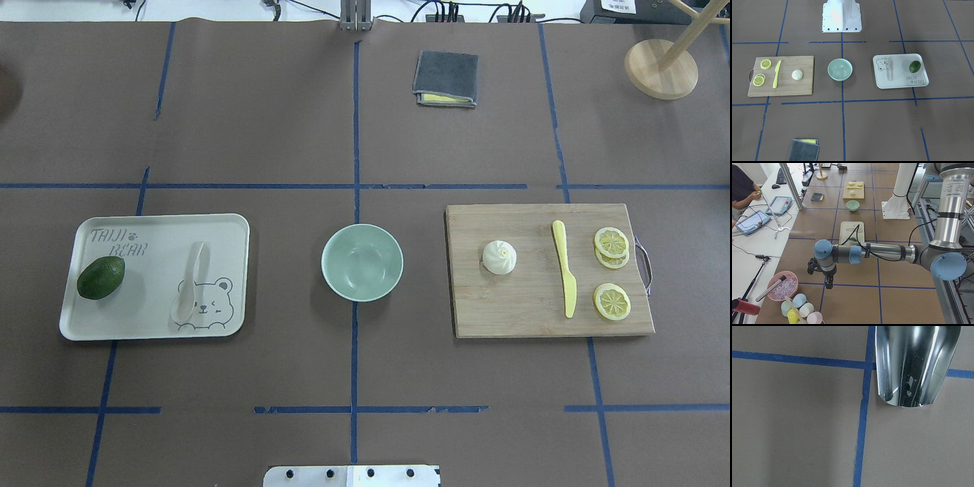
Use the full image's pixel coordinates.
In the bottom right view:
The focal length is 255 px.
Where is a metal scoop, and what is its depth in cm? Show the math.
Position in the image: (917, 347)
Opposite edges: (875, 330), (960, 330)
Size in pixels = 960 - 875 = 85 px
Actual size ~ 9.6 cm
Depth = focal length * actual size / size in pixels = 255 * 9.6 / 85 = 28.8 cm
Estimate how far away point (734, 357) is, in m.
0.350
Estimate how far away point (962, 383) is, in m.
0.329
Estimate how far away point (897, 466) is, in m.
0.335
